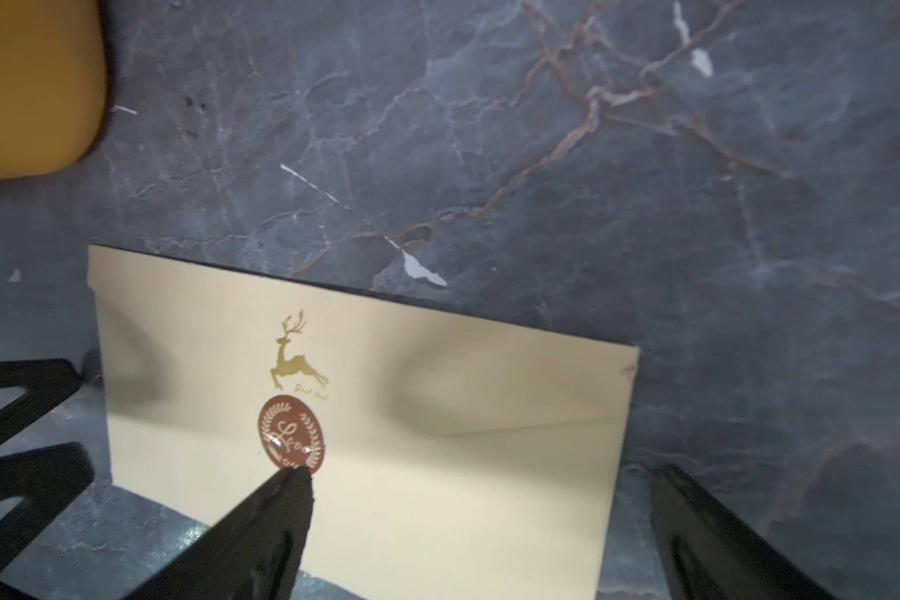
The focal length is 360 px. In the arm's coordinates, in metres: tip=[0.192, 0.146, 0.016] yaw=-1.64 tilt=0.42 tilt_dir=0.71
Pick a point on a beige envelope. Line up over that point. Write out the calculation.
Beige envelope: at (453, 423)
Spot straight below the gripper: (498, 448)
Gap right in the picture ≈ -0.014 m
Gap up in the picture ≈ 0.005 m
Picture right, in the arm's axes = (cos(yaw), sin(yaw)) = (cos(-1.64), sin(-1.64)) = (-0.069, -0.998)
Picture up, in the arm's axes = (-sin(yaw), cos(yaw)) = (0.998, -0.069)
Move = gap right × picture right + gap up × picture up = -0.014 × (-0.069, -0.998) + 0.005 × (0.998, -0.069) = (0.006, 0.014) m
New position = tip + move = (0.192, 0.146) + (0.006, 0.014) = (0.198, 0.160) m
Length of the move = √(0.006² + 0.014²) = 0.015 m
Lined up before moving (within 0.02 m)? 0.015 < 0.02, so yes
